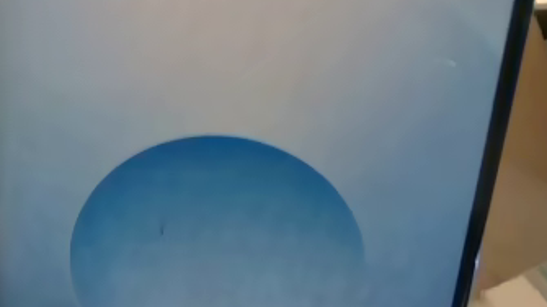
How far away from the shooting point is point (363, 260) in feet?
0.246

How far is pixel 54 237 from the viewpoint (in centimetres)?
7.2

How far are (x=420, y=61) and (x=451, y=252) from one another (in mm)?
27

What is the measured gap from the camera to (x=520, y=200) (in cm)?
90.3

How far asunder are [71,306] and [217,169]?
0.031 meters

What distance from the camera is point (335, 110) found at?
68 mm

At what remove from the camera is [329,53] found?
66mm

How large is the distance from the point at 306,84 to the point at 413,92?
0.044 feet

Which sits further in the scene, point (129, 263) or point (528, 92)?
point (528, 92)

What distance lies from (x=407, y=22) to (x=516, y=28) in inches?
0.51

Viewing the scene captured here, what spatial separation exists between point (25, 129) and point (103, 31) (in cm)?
1.7

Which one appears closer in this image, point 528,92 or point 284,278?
point 284,278

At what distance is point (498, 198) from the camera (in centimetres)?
90.5

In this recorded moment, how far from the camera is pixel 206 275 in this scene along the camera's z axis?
7.5 cm

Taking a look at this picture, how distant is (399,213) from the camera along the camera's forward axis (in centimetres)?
7.3

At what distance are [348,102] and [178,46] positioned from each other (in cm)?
2.2

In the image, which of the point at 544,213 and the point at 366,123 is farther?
the point at 544,213

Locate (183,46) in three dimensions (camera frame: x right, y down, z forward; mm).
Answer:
(-11, -13, 64)

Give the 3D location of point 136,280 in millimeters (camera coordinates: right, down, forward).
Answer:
(-20, 18, 74)

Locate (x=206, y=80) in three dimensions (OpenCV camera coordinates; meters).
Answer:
(-0.008, -0.009, 0.066)

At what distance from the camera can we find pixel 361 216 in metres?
0.073
